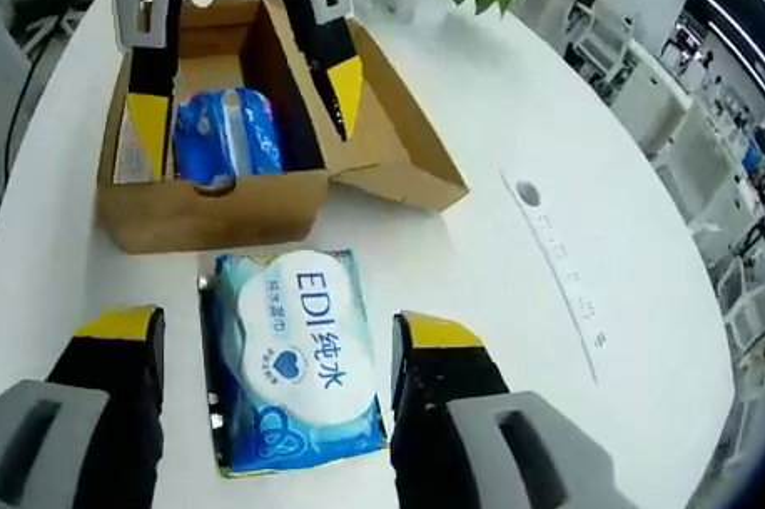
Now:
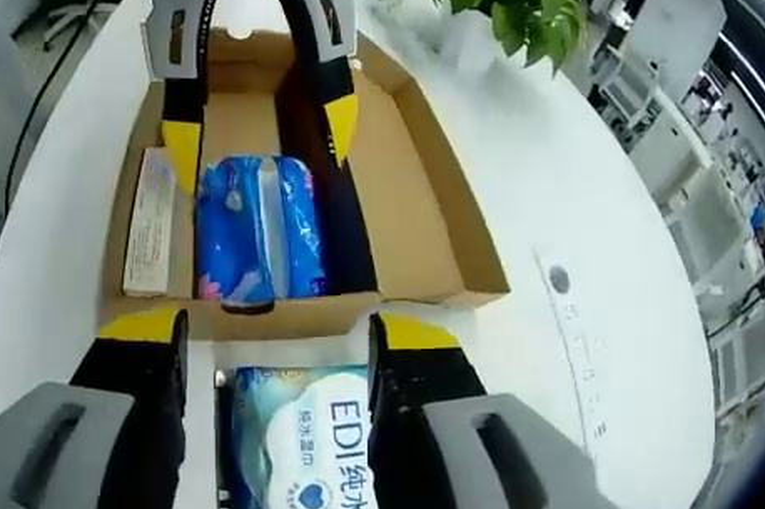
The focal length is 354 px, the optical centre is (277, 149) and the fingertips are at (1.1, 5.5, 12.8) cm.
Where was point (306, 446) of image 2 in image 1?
[276, 312]
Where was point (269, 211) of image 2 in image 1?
[234, 130]
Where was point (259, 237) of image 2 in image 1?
[225, 147]
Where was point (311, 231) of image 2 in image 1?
[271, 144]
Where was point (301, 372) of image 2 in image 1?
[269, 252]
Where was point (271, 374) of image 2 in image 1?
[243, 257]
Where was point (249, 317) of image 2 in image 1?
[218, 200]
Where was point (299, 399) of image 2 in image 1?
[267, 270]
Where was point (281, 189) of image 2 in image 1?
[243, 114]
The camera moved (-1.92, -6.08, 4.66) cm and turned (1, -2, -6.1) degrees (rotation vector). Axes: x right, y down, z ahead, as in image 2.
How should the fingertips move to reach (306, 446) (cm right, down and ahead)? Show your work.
In image 1: (276, 312)
Lens distortion: too large to triangulate
Depth by eye: about 13.7 cm
Right of the camera: about 1.5 cm
Down from the camera: about 15.7 cm
From the fingertips = (right, down, depth) - fingertips = (1.5, 15.7, 13.7) - (1.1, 5.5, 12.8) = (0.4, 10.2, 0.9) cm
Between the fingers? no
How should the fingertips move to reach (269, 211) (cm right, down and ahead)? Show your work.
In image 1: (234, 130)
Lens distortion: small
Without the rotation = (234, 130) rotated by (-1, 2, 6.1) degrees = (248, 132)
Parallax in y = 132 - 211 = -79 px
Pixels from centre = 132 - 149 = -17 px
Depth = (focal length * move down - pixels from centre * move ahead) / parallax = (354 * (-6.08) - (-17) * 4.66) / (-79) = (-2152.32 - (-79.22)) / (-79) = -2073.1 / (-79) = 26.2 cm
Right of the camera = (x - centre x) * depth / focal length = (269 - 277) * 26.2 / 354 = -0.6 cm
Down from the camera = (y - centre y) * depth / focal length = (211 - 149) * 26.2 / 354 = 4.6 cm
From the fingertips = (right, down, depth) - fingertips = (-0.6, 4.6, 26.2) - (1.1, 5.5, 12.8) = (-1.7, -0.9, 13.4) cm
Between the fingers? no
